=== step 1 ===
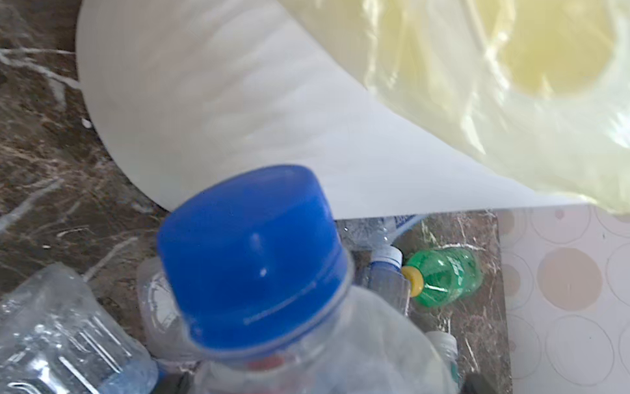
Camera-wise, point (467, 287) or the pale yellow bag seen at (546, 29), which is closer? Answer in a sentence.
Looking at point (467, 287) and the pale yellow bag seen at (546, 29), the camera sits closer to the pale yellow bag seen at (546, 29).
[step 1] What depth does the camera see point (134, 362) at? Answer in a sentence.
From where the picture was taken, point (134, 362) is about 9 inches away.
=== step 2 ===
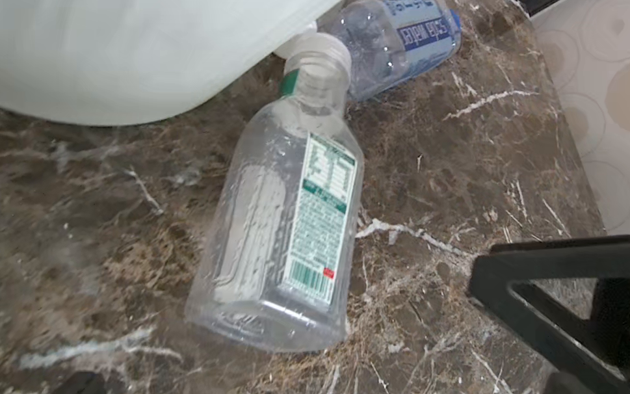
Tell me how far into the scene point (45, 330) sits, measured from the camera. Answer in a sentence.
From the look of it, point (45, 330) is 7 inches from the camera.
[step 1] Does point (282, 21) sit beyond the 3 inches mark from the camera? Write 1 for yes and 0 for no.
1
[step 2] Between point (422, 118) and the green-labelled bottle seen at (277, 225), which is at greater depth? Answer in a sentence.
Out of point (422, 118) and the green-labelled bottle seen at (277, 225), the one further from the camera is point (422, 118).
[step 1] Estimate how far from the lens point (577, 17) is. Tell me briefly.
Looking through the camera, point (577, 17) is about 4 inches away.
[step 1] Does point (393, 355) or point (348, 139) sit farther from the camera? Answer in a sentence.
Depth comparison of point (393, 355) and point (348, 139): the farther is point (348, 139).
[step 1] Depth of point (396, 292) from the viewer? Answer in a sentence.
From where the picture was taken, point (396, 292) is about 17 inches away.
